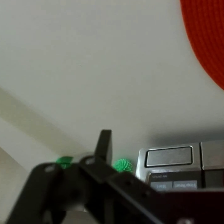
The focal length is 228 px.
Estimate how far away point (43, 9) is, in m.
0.24
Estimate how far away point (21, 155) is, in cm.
47.4
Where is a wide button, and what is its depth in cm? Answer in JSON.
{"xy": [169, 156], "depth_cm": 30.6}
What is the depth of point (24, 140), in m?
0.43
